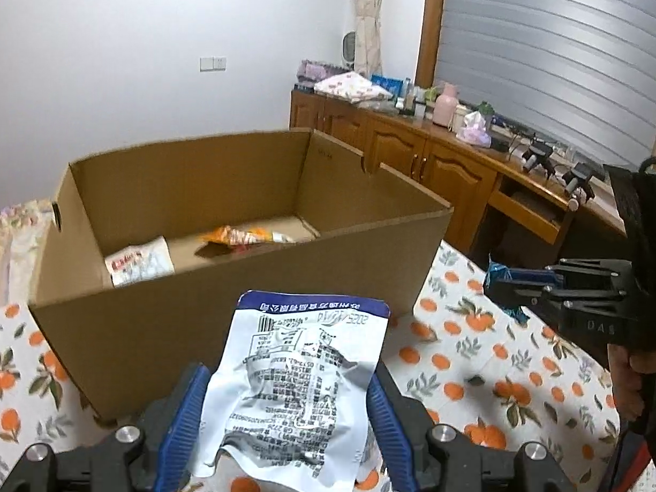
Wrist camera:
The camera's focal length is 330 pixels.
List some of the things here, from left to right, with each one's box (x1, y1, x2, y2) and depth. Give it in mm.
1. cardboard box: [29, 130, 451, 419], 210 mm
2. orange snack packet: [200, 225, 293, 248], 366 mm
3. wooden cabinet: [289, 90, 326, 131], 1963 mm
4. wooden cabinet: [322, 100, 366, 149], 1733 mm
5. wooden cabinet: [365, 117, 427, 179], 1473 mm
6. wooden cabinet: [417, 141, 497, 254], 1202 mm
7. pink bottle: [432, 84, 459, 127], 1355 mm

